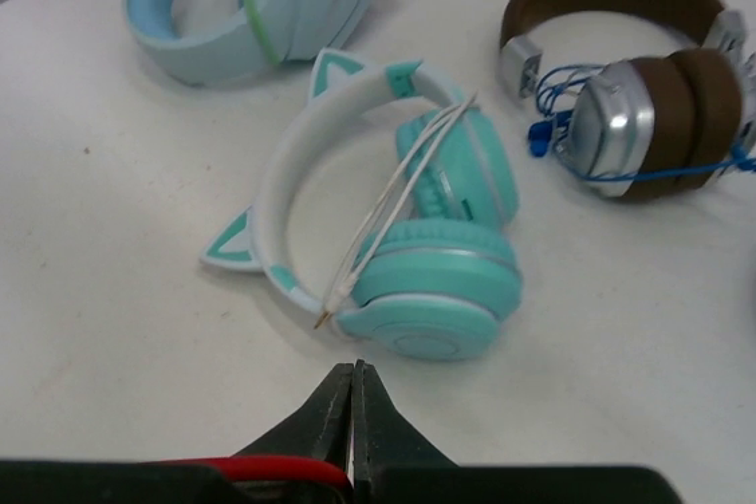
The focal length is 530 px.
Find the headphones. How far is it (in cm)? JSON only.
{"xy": [433, 290], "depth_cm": 23.8}
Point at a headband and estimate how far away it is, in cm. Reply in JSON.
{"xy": [346, 86], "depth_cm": 34.1}
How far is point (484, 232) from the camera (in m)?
0.24
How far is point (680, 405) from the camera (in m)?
0.28
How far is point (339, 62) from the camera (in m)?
0.35
